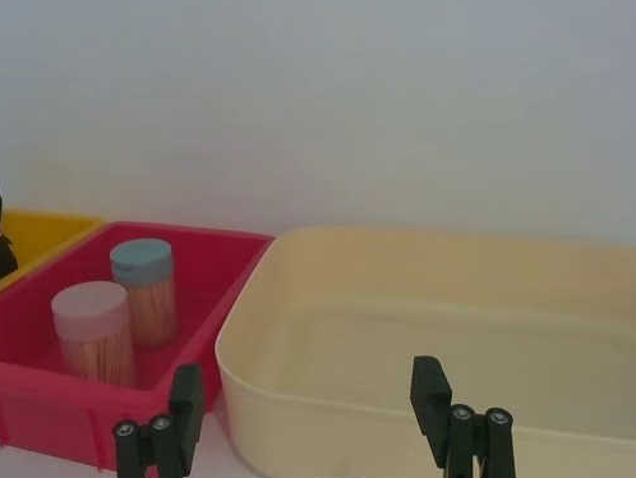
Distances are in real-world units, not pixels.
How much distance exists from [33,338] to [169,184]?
22.0 cm

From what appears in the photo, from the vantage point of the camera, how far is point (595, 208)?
19.22 inches

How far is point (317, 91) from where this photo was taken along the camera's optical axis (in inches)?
19.19

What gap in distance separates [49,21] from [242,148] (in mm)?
236

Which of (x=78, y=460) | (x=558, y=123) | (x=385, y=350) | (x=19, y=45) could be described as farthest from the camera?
(x=19, y=45)

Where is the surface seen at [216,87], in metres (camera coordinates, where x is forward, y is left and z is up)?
(0.501, 0.101, 0.150)

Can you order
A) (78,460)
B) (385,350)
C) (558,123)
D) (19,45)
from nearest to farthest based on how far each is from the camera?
(78,460) → (385,350) → (558,123) → (19,45)

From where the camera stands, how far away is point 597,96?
1.497 ft

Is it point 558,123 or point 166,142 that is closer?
point 558,123

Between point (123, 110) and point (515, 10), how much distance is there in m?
0.384

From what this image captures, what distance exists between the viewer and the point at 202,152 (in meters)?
0.527

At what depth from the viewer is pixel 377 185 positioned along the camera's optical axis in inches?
20.12

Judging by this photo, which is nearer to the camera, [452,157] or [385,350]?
[385,350]

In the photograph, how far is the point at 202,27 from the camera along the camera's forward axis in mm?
483

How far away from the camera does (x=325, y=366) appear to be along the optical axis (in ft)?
1.331

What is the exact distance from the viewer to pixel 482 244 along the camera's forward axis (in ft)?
1.538

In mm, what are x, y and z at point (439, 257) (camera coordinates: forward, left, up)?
(476, -112, -18)

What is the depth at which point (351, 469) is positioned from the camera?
0.895ft

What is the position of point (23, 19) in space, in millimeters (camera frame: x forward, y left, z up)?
(506, 304, 227)

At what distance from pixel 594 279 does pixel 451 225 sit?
0.439 ft

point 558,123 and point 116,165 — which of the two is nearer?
point 558,123

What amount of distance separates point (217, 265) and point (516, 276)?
27.9 cm

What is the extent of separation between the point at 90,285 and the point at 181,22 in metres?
0.279
